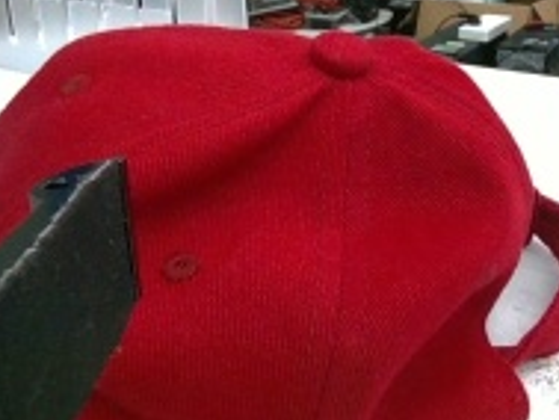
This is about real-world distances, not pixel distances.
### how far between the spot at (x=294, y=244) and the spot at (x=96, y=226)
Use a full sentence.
distance from the spot at (x=294, y=244) to the spot at (x=96, y=226) is roughly 6.4 cm

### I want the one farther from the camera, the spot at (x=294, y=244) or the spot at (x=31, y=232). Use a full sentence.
Out of the spot at (x=294, y=244) and the spot at (x=31, y=232), the one further from the camera is the spot at (x=294, y=244).

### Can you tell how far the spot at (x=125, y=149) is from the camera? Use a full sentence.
By my estimate, the spot at (x=125, y=149) is 14.2 cm from the camera.

